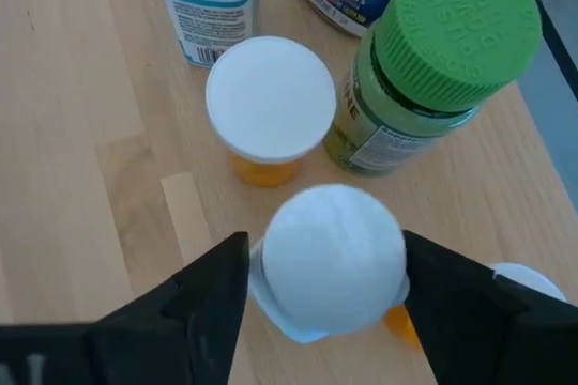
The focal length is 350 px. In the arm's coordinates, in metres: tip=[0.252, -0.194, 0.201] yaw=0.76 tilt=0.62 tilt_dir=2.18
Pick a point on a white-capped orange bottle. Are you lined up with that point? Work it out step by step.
White-capped orange bottle: at (325, 262)
Spot straight below the gripper: (325, 250)
Gap right in the image: about -0.005 m
Gap up in the image: about -0.005 m
Image right, in the arm's axes = (cos(yaw), sin(yaw)) = (cos(0.76), sin(0.76)) = (0.725, 0.689)
Image up, in the arm's axes = (-sin(yaw), cos(yaw)) = (-0.689, 0.725)
Move = gap right * image right + gap up * image up = -0.005 * (0.725, 0.689) + (-0.005) * (-0.689, 0.725) = (0.000, -0.007) m
New position = tip + move = (0.252, -0.194) + (0.000, -0.007) = (0.252, -0.201) m
Distance to move = sqrt(0.000^2 + (-0.007)^2) = 0.007 m
Lined up (within 0.02 m)? 0.007 < 0.02, so yes
